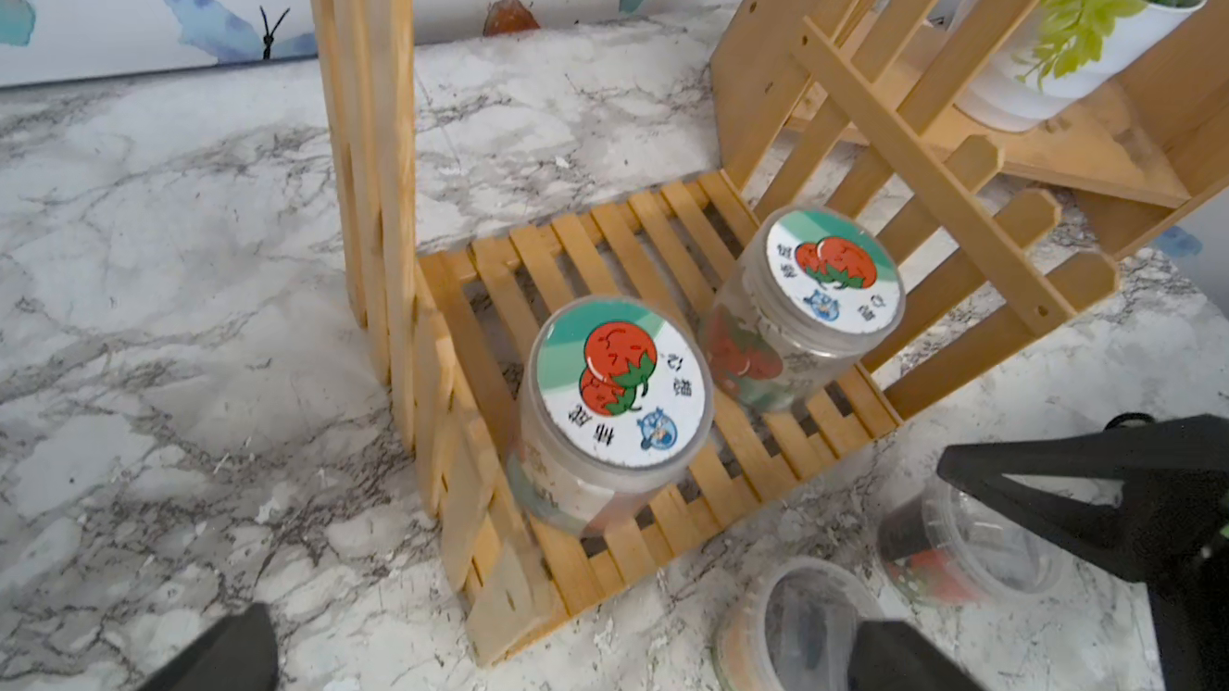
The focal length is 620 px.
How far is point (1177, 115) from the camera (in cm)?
51.4
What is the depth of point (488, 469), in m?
0.178
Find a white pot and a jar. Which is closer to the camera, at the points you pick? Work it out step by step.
White pot: pixel (1011, 104), depth ~ 45.2 cm
Jar: pixel (617, 389), depth ~ 26.6 cm
Depths: 26.6 < 45.2
Closer to the camera: jar
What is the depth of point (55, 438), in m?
0.308
